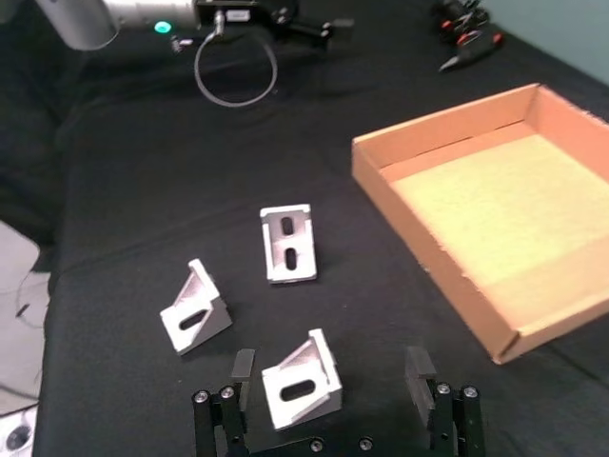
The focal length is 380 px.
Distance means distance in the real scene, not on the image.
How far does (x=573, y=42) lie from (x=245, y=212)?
639mm

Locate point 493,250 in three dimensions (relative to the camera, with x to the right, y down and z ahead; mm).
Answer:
(146, 17, 287)

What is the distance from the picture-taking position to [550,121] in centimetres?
36.1

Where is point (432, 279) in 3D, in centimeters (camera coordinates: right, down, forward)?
(9.4, 3.7, 27.4)

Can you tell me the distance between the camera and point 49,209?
3.550 ft

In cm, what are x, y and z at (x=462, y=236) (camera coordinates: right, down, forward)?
(12.7, 0.6, 29.8)

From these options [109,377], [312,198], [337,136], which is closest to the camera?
[109,377]

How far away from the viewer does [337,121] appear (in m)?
0.412

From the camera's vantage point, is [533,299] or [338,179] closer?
[533,299]

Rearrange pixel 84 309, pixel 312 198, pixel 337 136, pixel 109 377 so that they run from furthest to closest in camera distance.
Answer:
pixel 337 136 > pixel 312 198 > pixel 84 309 > pixel 109 377

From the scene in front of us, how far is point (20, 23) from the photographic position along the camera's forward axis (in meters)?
0.751

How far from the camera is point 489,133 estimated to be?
1.248ft

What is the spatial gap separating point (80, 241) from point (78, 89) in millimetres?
279

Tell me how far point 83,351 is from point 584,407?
0.315 metres

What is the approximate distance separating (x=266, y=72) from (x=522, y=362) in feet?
1.410

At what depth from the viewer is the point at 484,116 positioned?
364 millimetres

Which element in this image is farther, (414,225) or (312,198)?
(312,198)

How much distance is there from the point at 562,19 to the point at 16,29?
3.372ft

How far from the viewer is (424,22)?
56.7 cm

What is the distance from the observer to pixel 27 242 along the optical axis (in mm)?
1183

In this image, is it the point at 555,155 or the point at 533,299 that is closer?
the point at 533,299

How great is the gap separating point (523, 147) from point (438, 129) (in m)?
0.092

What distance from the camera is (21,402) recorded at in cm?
99.5
